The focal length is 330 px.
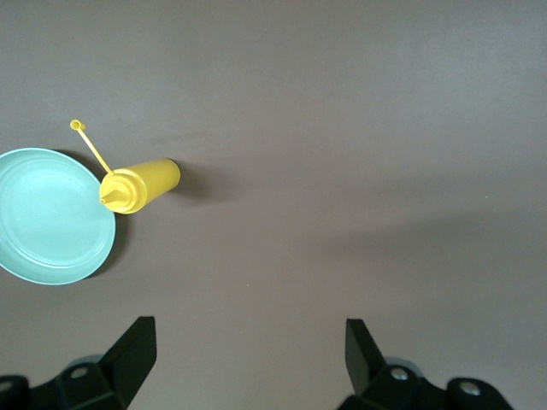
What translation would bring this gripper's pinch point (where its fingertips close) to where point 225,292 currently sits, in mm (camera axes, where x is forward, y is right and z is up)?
(347, -67, -74)

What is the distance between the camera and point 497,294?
51.6 cm

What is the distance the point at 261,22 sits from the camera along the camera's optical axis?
430 mm

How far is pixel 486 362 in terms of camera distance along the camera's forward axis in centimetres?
54.3

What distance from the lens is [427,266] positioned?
505mm

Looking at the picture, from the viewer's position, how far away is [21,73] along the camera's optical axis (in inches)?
17.37

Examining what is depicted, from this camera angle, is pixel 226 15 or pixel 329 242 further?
pixel 329 242

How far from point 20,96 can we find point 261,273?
0.418 meters

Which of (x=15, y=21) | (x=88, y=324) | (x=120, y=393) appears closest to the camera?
(x=120, y=393)

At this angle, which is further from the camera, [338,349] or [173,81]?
[338,349]

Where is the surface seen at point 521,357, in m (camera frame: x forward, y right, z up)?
(0.541, 0.406, -0.249)

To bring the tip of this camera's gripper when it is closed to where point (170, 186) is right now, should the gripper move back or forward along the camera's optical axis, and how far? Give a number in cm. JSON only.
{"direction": "forward", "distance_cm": 27.3}

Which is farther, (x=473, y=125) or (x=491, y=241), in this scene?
(x=491, y=241)

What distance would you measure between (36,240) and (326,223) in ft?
1.410

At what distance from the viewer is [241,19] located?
1.407ft

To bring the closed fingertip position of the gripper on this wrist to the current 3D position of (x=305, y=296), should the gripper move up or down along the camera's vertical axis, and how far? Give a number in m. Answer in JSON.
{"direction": "down", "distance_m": 0.081}

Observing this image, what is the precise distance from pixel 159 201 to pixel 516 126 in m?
0.519

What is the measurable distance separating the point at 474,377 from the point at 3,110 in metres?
0.827

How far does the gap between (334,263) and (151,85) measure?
36.3 cm

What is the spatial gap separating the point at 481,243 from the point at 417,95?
245 millimetres

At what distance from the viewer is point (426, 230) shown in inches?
19.41

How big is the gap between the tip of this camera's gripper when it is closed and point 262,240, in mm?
330

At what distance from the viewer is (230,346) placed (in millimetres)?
532

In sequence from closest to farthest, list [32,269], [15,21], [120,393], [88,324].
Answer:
[120,393], [15,21], [32,269], [88,324]

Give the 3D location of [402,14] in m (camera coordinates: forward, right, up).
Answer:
(0.430, 0.166, 0.252)

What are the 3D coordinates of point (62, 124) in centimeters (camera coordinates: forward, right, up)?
(45.5, -29.6, 11.4)

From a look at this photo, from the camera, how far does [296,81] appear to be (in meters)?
0.446
